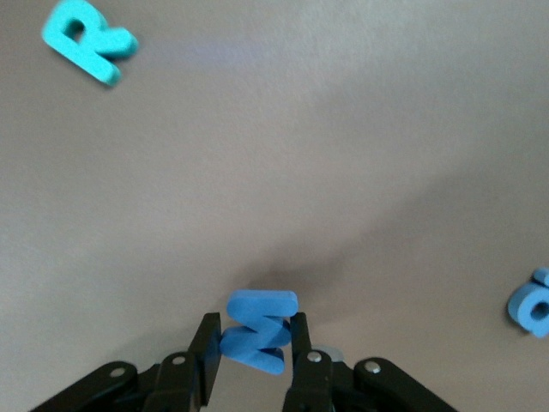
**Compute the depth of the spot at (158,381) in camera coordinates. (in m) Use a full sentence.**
The depth of the spot at (158,381) is 0.102 metres.

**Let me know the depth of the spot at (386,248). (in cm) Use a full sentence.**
From the lens, the spot at (386,248) is about 17.6 centimetres away.

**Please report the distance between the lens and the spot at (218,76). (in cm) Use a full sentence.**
The spot at (218,76) appears at a camera distance of 15.9 centimetres.

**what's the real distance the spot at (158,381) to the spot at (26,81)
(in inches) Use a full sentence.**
The distance of the spot at (158,381) from the spot at (26,81) is about 6.0 inches.

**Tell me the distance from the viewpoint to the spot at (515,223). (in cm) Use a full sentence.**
Seen from the camera, the spot at (515,223) lies at a depth of 17.4 centimetres.

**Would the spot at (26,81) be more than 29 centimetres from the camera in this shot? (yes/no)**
no

